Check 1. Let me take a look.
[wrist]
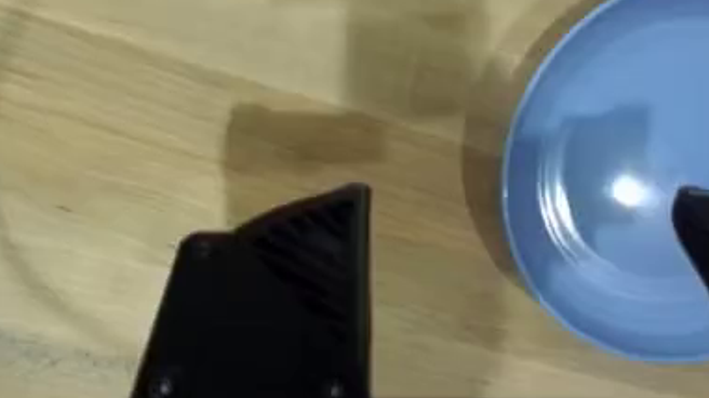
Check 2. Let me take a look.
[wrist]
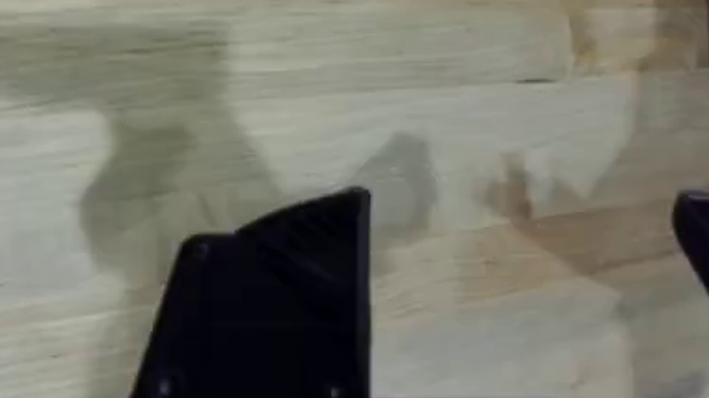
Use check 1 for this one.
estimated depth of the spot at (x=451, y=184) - 30.9 cm
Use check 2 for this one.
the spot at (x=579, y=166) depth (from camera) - 46.2 cm
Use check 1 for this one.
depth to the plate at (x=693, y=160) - 31.1 cm
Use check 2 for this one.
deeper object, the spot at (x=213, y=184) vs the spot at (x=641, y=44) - the spot at (x=641, y=44)
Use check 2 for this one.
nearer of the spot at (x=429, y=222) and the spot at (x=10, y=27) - the spot at (x=10, y=27)
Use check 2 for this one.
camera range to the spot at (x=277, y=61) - 37.3 cm
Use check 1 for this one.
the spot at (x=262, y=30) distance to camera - 28.6 cm
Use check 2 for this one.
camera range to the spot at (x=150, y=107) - 34.8 cm
